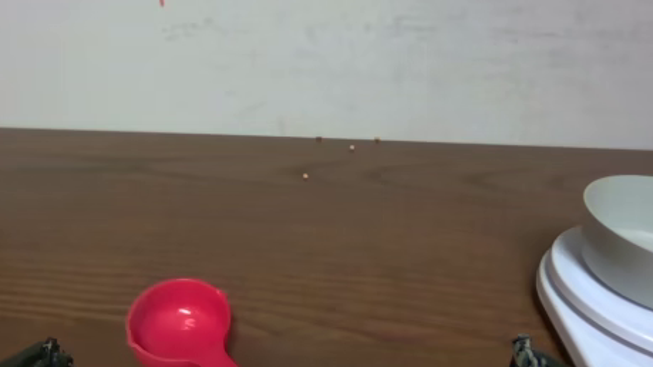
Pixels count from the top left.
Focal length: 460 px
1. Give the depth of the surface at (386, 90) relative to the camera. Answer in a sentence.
The scene depth at the surface at (386, 90) is 0.589 meters.
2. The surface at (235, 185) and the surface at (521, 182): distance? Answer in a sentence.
Between the surface at (235, 185) and the surface at (521, 182), the distance is 0.316 meters.
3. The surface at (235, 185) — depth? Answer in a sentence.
The camera is separated from the surface at (235, 185) by 0.494 meters.
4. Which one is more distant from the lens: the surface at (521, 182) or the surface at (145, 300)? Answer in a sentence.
In terms of distance to the camera, between the surface at (521, 182) and the surface at (145, 300) the larger belongs to the surface at (521, 182).
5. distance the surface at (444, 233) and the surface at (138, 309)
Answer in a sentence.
The surface at (444, 233) and the surface at (138, 309) sit about 0.274 meters from each other.
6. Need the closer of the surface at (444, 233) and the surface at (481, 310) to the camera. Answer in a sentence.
Of the two, the surface at (444, 233) and the surface at (481, 310), the one nearest the camera is the surface at (481, 310).
